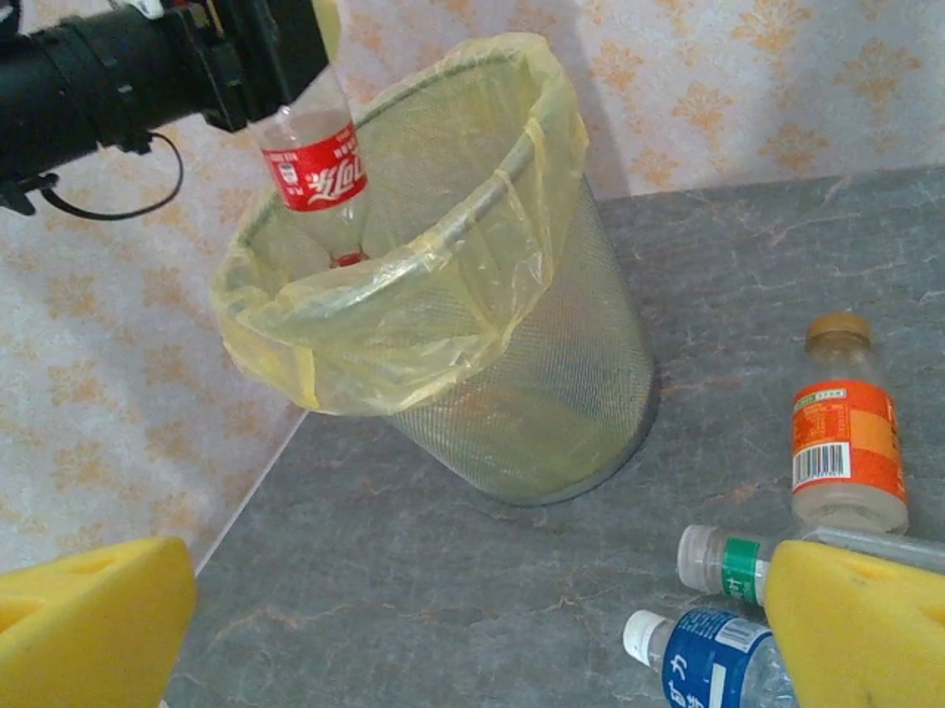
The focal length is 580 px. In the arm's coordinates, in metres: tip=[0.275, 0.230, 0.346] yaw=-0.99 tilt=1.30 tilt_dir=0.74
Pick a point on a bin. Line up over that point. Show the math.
Bin: pixel (517, 369)
Spot straight below the gripper: below the picture
Offset right in the picture: about -0.064 m
Offset up in the picture: about 0.207 m
Picture right, in the arm's axes = (cos(yaw), sin(yaw)) = (cos(-0.99), sin(-0.99)) = (0.549, -0.836)
Picture up, in the arm's axes = (-sin(yaw), cos(yaw)) = (0.836, 0.549)
Move = offset right * picture right + offset up * picture up = -0.064 * (0.549, -0.836) + 0.207 * (0.836, 0.549) = (0.138, 0.167) m
Target = tip + move = (0.275, 0.230) + (0.138, 0.167) = (0.413, 0.397) m
Distance to move = sqrt(0.138^2 + 0.167^2) = 0.217 m
Already lined up (within 0.02 m)? 0.217 >= 0.02, so no
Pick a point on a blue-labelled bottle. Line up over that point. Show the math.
Blue-labelled bottle: pixel (716, 664)
Spot straight below the gripper: below the picture
Offset right in the picture: about -0.012 m
Offset up in the picture: about 0.058 m
Picture right, in the arm's axes = (cos(yaw), sin(yaw)) = (cos(-0.99), sin(-0.99)) = (0.549, -0.836)
Picture up, in the arm's axes = (-sin(yaw), cos(yaw)) = (0.836, 0.549)
Move = offset right * picture right + offset up * picture up = -0.012 * (0.549, -0.836) + 0.058 * (0.836, 0.549) = (0.042, 0.042) m
Target = tip + move = (0.275, 0.230) + (0.042, 0.042) = (0.317, 0.272) m
Distance to move = sqrt(0.042^2 + 0.042^2) = 0.059 m
Already lined up (within 0.02 m)? 0.059 >= 0.02, so no
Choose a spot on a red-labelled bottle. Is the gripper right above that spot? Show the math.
Red-labelled bottle: pixel (318, 162)
Spot straight below the gripper: below the picture
Offset right in the picture: about -0.124 m
Offset up in the picture: about 0.298 m
Picture right, in the arm's axes = (cos(yaw), sin(yaw)) = (cos(-0.99), sin(-0.99)) = (0.549, -0.836)
Picture up, in the arm's axes = (-sin(yaw), cos(yaw)) = (0.836, 0.549)
Move = offset right * picture right + offset up * picture up = -0.124 * (0.549, -0.836) + 0.298 * (0.836, 0.549) = (0.181, 0.267) m
Target = tip + move = (0.275, 0.230) + (0.181, 0.267) = (0.456, 0.497) m
Distance to move = sqrt(0.181^2 + 0.267^2) = 0.323 m
Lined up (within 0.02 m)? 0.323 >= 0.02, so no
